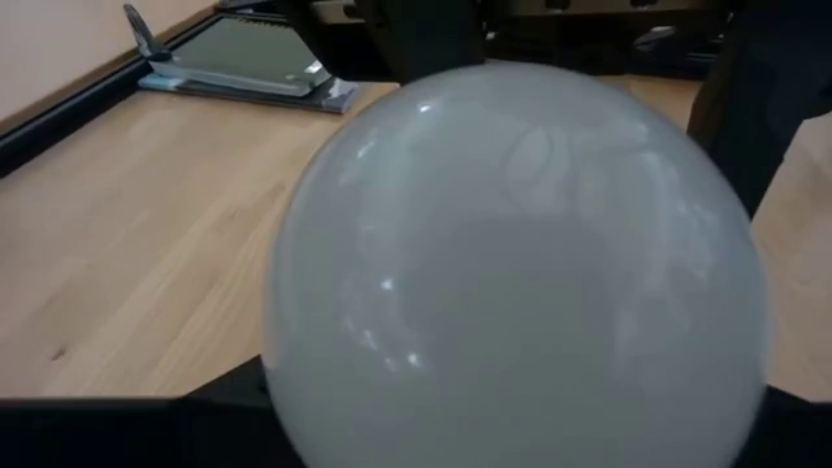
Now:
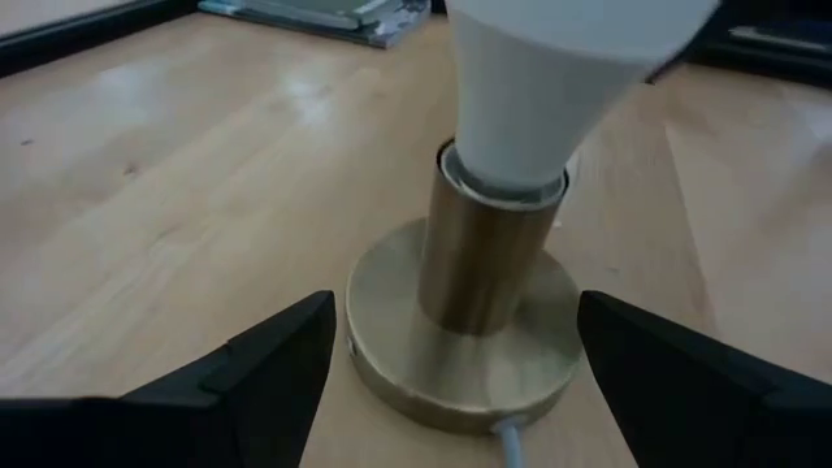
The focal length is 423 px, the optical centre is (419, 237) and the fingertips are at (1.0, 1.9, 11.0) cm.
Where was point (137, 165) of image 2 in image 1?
[69, 344]
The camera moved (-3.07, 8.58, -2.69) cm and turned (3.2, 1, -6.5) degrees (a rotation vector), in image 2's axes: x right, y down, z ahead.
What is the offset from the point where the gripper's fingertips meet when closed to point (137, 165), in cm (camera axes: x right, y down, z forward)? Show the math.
In image 1: (69, 344)
Lens distortion: small
Without the rotation = (69, 344) rotated by (-3.2, -1, 6.5) degrees = (40, 329)
Disparity in y = 329 - 165 = 164 px
Pixels from centre = 329 - 237 = 92 px
Depth = (focal length * move down - pixels from centre * move ahead) / disparity = (423 * 8.58 - 92 * (-2.69)) / 164 = (3629.34 - (-247.48)) / 164 = 3876.82 / 164 = 23.6 cm
Right of the camera: about -15.9 cm
Down from the camera: about -4.1 cm
Offset = (right, down, depth) - fingertips = (-15.9, -4.1, 23.6) - (1.0, 1.9, 11.0) = (-16.9, -6.0, 12.6) cm
Would closing now pinch that exact spot? no
